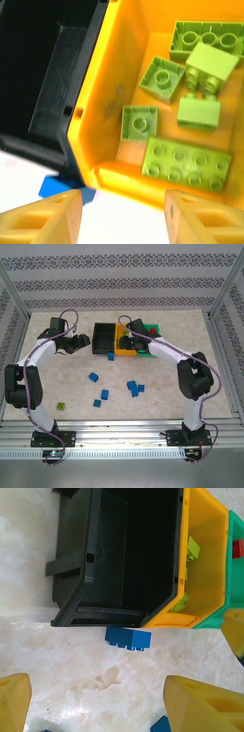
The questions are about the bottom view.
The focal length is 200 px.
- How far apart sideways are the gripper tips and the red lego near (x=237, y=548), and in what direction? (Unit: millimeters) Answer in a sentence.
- The horizontal offset in the image from the tool tip to the red lego near (x=237, y=548) is 250 millimeters to the right.
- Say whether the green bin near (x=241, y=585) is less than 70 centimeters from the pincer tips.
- yes
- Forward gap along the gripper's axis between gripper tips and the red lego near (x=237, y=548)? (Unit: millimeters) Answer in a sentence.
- The approach-axis offset between the TCP and the red lego near (x=237, y=548) is 298 millimeters.
